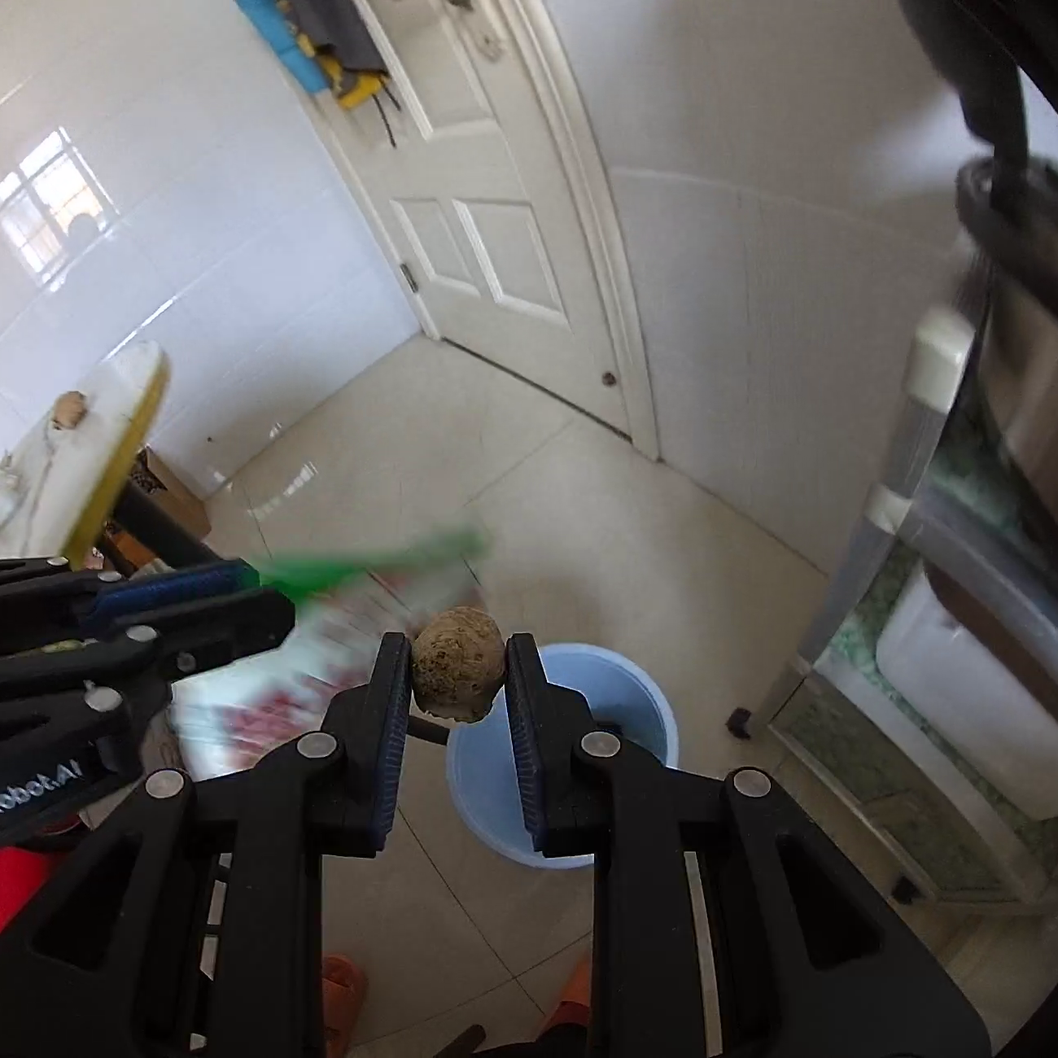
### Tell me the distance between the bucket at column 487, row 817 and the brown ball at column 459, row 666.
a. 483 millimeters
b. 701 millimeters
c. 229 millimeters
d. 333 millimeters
a

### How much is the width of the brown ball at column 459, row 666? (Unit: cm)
2.1 centimeters.

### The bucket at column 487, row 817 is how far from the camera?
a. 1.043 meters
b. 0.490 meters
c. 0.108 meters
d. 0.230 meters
b

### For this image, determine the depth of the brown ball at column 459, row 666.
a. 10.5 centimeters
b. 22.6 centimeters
a

